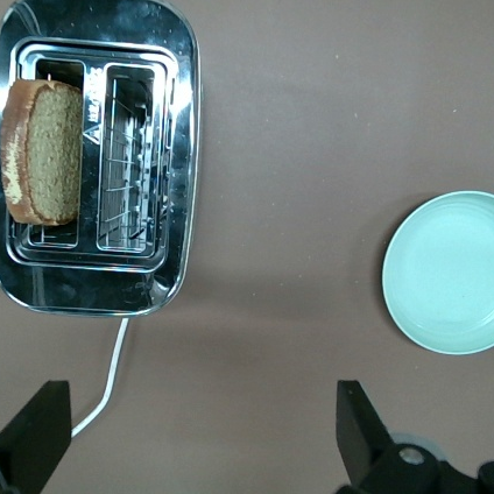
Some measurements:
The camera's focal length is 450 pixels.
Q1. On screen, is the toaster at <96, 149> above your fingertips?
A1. yes

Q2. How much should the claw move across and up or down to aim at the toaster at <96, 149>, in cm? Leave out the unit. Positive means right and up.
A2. -9.3, 9.9

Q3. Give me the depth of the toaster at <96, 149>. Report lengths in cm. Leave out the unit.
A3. 33.8

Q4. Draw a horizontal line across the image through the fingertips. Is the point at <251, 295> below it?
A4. no

